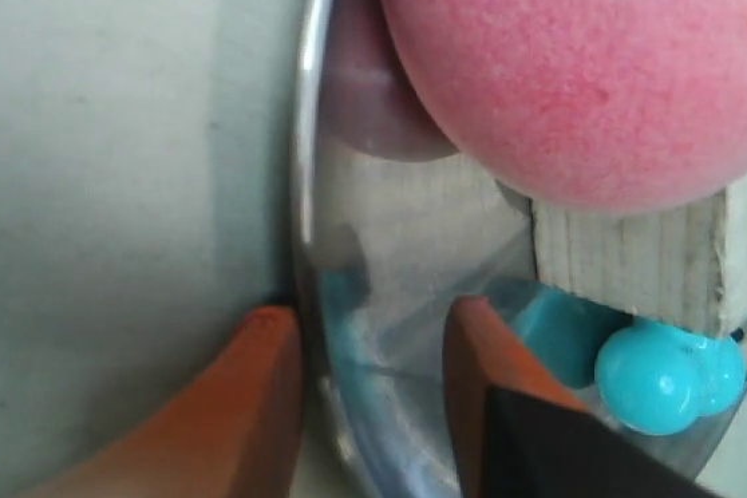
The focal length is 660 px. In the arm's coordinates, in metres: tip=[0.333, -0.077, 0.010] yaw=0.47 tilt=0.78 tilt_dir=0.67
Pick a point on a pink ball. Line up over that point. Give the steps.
Pink ball: at (601, 26)
Where the gripper would land: (366, 337)
Gap right in the image ≈ 0.010 m
Gap up in the image ≈ 0.057 m
Image right, in the arm's axes = (cos(yaw), sin(yaw)) = (cos(0.47), sin(0.47)) = (0.892, 0.453)
Image up, in the arm's axes = (-sin(yaw), cos(yaw)) = (-0.453, 0.892)
Move = gap right × image right + gap up × image up = 0.010 × (0.892, 0.453) + 0.057 × (-0.453, 0.892) = (-0.017, 0.055) m
New position = tip + move = (0.333, -0.077) + (-0.017, 0.055) = (0.316, -0.022) m
Length of the move = √((-0.017)² + 0.055²) = 0.058 m
Lined up already (within 0.02 m)? 0.058 ≥ 0.02, so no
